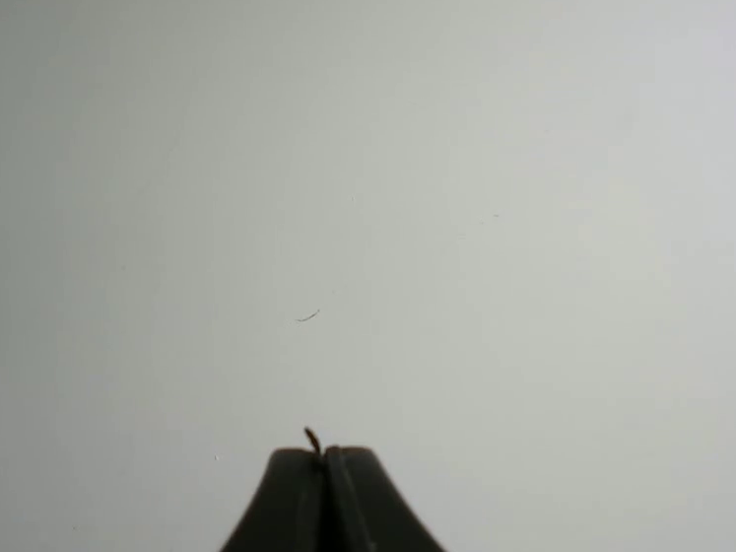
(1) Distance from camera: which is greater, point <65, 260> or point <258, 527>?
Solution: Point <65, 260> is the farther one.
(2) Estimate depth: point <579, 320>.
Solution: Maybe 40.5cm.
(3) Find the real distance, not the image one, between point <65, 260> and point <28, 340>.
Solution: The distance is about 3.8cm.
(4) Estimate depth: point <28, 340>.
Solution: Roughly 37.1cm from the viewpoint.
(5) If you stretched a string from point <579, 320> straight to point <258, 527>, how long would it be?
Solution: About 33.0cm apart.
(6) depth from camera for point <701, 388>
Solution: Around 41.4cm.
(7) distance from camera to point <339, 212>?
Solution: The camera is 38.7cm from point <339, 212>.
